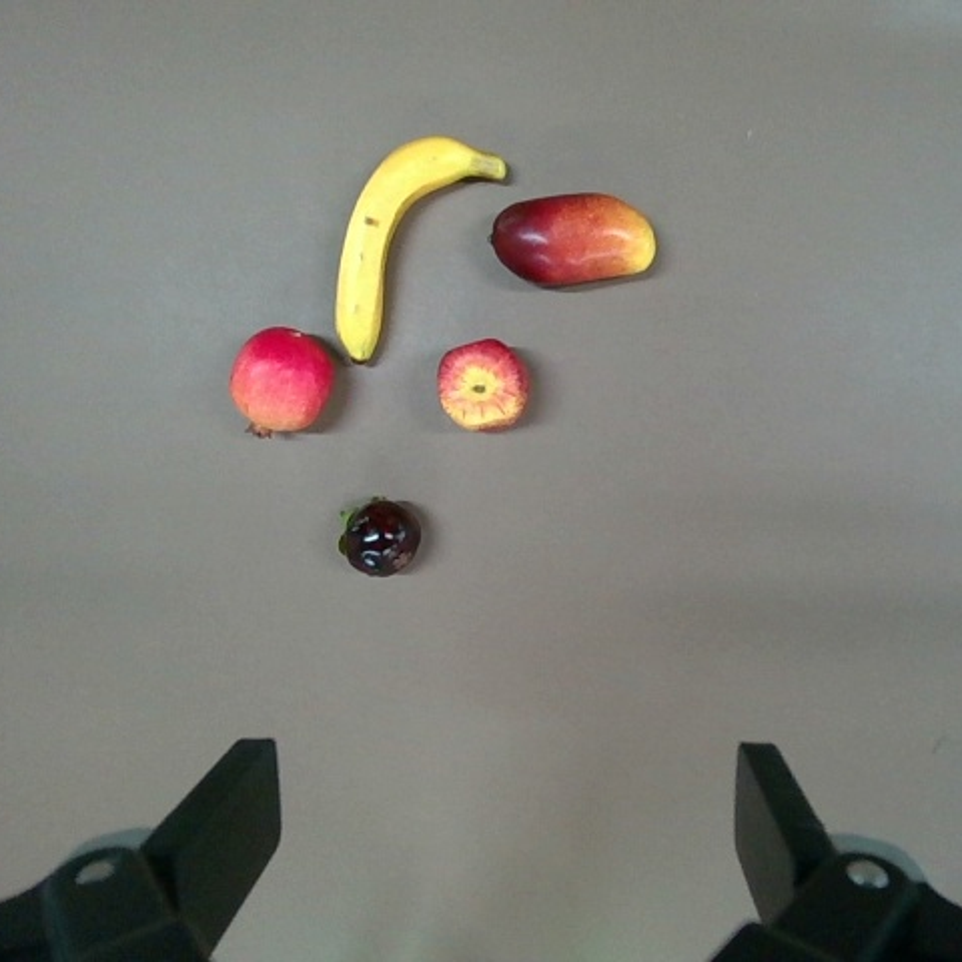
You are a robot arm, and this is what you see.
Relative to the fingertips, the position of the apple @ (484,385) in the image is higher.
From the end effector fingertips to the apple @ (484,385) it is 0.430 m.
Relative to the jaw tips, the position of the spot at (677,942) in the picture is lower.
